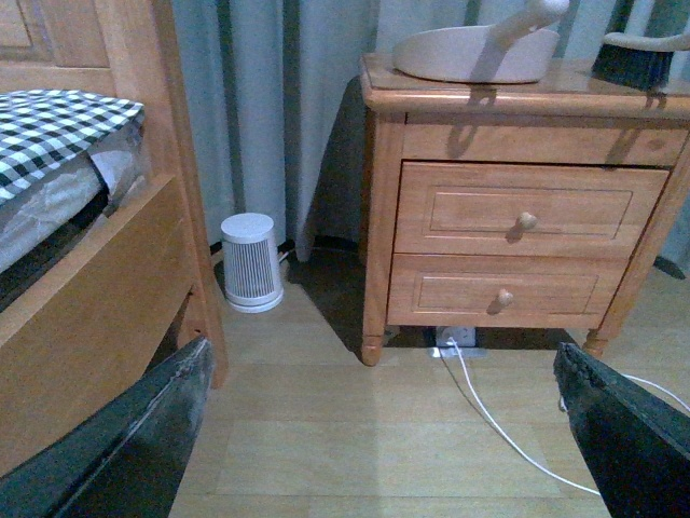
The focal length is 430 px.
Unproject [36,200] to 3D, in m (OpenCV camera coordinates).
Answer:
(-0.257, -0.054, 0.356)

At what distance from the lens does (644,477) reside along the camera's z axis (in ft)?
0.24

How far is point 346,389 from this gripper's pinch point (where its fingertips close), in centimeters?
71.4

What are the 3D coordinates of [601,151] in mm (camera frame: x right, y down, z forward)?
(356, -157, 592)

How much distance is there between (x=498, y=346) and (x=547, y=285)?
0.21 m

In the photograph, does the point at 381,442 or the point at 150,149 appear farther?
the point at 381,442

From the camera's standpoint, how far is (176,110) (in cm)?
52.1

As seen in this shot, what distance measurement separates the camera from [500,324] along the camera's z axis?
76.2cm

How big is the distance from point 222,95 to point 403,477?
79.3 cm

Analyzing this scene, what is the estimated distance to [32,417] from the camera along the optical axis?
11.70 inches

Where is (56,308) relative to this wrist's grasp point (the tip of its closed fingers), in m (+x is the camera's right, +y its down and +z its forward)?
(-0.230, 0.012, 0.225)

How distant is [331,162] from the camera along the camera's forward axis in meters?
0.99

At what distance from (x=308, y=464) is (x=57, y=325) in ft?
1.49

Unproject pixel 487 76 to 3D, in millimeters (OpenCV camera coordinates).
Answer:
(192, -252, 571)

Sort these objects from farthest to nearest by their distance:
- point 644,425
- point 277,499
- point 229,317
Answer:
point 229,317 → point 277,499 → point 644,425

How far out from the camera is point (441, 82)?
0.60m

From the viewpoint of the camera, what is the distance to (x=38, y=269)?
35.9 cm

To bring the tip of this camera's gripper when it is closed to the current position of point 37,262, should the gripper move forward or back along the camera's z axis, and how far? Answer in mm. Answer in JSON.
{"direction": "forward", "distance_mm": 262}

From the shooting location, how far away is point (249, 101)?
867 millimetres

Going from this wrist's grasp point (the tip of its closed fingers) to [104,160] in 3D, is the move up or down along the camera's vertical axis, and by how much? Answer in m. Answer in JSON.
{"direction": "up", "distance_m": 0.128}

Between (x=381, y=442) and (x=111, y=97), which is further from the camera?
(x=381, y=442)

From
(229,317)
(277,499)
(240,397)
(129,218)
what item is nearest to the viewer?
(129,218)

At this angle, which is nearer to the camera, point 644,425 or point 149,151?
point 644,425

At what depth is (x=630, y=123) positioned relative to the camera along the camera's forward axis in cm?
57.3

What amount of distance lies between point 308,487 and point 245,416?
0.560ft

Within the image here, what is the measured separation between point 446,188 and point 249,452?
50.9 cm

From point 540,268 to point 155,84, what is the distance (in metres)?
0.61
